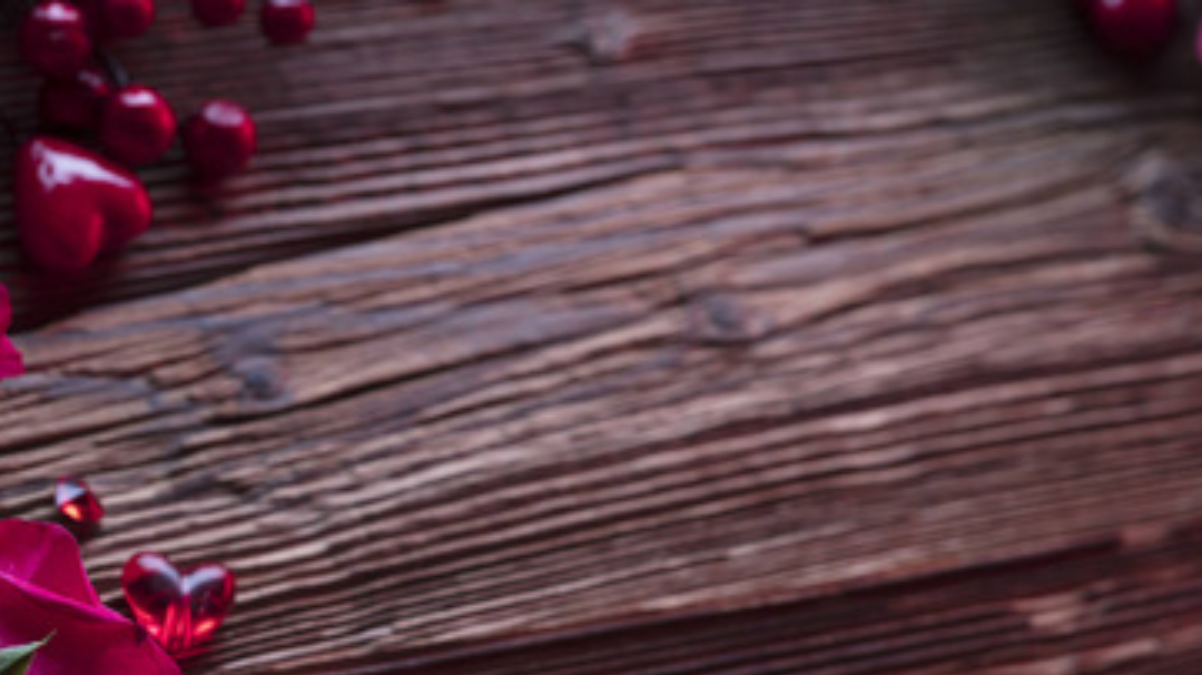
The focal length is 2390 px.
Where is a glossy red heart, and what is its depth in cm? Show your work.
Pixel: (75, 205)
Endpoints: (18, 175), (138, 235)
Apparent size = sqrt((138 - 18)^2 + (235 - 175)^2) = 134 px
True size ≈ 2.7 cm
Depth = focal length * true size / apparent size = 2390 * 2.7 / 134 = 48.2 cm
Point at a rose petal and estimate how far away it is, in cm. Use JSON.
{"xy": [58, 673], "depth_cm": 40.1}
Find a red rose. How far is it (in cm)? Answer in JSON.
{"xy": [21, 613], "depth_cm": 39.8}
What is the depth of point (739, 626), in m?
0.495
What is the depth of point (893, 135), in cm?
56.1
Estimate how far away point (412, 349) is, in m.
0.507
